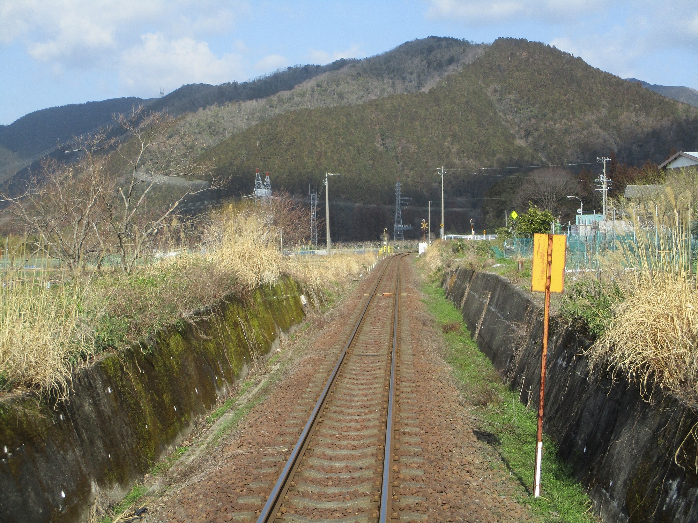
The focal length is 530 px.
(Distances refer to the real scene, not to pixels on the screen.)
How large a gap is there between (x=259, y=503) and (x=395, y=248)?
2951 inches

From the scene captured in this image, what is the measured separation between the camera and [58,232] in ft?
28.1

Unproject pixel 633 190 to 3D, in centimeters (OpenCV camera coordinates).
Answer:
(1130, -283, 2091)

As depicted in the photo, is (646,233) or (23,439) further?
(646,233)

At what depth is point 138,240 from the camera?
32.6 feet

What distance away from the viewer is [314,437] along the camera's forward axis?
22.1ft

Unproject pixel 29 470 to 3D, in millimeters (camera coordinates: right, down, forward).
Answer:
(-2643, 1735, 4359)

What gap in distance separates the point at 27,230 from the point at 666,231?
28.0 feet

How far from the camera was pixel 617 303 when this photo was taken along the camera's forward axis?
613 cm

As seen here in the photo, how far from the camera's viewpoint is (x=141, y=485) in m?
5.75

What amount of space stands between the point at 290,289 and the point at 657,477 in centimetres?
1298

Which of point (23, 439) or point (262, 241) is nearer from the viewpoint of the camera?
point (23, 439)

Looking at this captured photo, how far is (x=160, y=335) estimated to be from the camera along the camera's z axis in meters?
7.53

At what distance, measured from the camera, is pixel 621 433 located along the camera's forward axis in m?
4.98

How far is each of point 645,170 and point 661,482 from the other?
35.9 meters

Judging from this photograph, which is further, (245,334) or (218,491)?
(245,334)

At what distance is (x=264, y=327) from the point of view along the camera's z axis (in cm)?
1280

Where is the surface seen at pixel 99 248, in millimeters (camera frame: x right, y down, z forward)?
(-4744, -249, 10016)

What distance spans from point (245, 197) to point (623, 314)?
53.1 ft

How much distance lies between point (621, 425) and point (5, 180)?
1129 cm

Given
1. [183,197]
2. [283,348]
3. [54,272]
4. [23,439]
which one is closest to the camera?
[23,439]

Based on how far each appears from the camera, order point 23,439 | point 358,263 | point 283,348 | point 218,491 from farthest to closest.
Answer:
point 358,263 → point 283,348 → point 218,491 → point 23,439

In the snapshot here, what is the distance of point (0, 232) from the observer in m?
10.8
